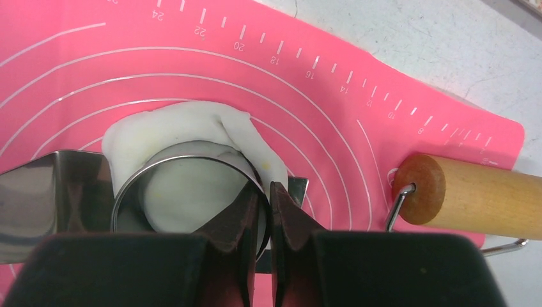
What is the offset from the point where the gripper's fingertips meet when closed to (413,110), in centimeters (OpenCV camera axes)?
(8.4, -4.2, 0.5)

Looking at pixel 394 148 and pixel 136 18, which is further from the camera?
pixel 394 148

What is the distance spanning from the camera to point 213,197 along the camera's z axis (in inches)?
5.80

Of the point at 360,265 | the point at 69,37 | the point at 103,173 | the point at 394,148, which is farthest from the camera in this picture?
the point at 394,148

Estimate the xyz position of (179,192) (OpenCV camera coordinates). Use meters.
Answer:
(-0.047, 0.020, 0.144)

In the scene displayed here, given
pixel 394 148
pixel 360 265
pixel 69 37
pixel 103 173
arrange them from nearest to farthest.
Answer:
pixel 360 265, pixel 69 37, pixel 103 173, pixel 394 148

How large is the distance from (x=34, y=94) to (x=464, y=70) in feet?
0.721

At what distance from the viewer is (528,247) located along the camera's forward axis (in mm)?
217

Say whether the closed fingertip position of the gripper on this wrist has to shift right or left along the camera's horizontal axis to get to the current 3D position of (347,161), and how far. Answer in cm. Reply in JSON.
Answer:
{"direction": "right", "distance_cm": 4.8}

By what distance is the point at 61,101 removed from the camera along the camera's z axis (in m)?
0.127

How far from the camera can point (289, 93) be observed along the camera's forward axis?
0.468ft

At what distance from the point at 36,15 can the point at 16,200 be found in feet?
0.289

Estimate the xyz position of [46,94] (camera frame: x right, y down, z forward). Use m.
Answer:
(-0.101, -0.027, 0.125)

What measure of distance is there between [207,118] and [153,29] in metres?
0.046

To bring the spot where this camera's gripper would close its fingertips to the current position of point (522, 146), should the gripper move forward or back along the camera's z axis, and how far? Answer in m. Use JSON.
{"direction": "forward", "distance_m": 0.032}

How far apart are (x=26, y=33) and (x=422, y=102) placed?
19.2cm

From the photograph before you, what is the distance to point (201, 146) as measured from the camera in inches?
5.39

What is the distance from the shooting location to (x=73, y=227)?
14.4 cm

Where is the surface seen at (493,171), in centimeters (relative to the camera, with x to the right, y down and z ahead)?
(12.5, 1.0, 15.2)

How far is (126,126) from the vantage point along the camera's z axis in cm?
13.3

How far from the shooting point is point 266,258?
176 millimetres

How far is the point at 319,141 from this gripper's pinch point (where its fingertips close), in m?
0.040

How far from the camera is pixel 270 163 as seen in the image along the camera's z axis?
0.492 ft

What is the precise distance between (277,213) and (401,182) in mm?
101

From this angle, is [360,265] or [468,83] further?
[468,83]

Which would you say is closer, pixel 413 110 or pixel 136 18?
pixel 136 18

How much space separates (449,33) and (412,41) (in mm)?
21
